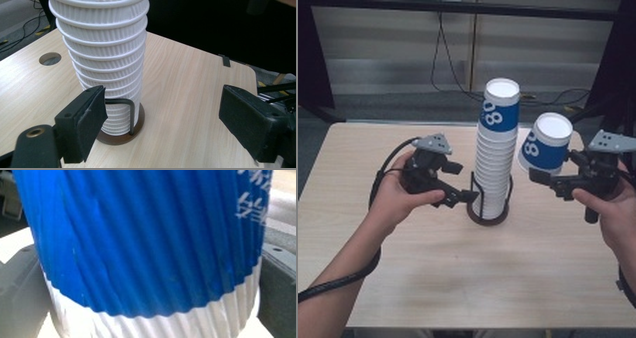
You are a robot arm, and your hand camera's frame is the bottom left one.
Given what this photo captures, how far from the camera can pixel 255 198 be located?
0.191 feet

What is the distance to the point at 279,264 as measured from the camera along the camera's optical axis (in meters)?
0.083

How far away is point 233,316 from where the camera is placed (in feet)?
0.234

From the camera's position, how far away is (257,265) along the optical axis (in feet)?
0.234

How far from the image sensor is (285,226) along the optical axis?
5.547ft

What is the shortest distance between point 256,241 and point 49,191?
0.159 feet

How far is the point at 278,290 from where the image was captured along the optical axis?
0.082 meters

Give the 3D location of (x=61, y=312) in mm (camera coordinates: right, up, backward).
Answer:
(-23, -15, -70)

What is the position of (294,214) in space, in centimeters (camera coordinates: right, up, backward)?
(86.3, 23.8, -164.0)

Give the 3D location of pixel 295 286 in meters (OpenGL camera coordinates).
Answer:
(0.039, -0.009, -0.076)

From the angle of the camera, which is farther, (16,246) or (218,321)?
(16,246)

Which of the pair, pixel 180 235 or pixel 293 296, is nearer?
pixel 180 235

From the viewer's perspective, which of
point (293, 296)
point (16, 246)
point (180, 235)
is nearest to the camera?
point (180, 235)

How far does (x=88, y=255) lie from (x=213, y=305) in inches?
1.29

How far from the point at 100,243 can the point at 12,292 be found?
0.028m

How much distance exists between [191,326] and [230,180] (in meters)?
0.035

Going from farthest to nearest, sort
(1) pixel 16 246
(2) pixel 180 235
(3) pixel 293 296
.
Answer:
1. (1) pixel 16 246
2. (3) pixel 293 296
3. (2) pixel 180 235

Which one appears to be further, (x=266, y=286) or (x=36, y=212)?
(x=266, y=286)

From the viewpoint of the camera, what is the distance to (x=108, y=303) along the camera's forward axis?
0.201 ft

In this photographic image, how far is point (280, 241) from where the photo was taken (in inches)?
63.43

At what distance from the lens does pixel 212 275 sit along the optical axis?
0.062 metres

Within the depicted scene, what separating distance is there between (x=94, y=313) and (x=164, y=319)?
17mm
